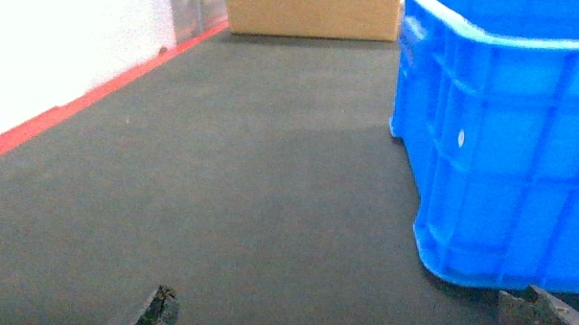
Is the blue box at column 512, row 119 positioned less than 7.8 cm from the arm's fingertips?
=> no
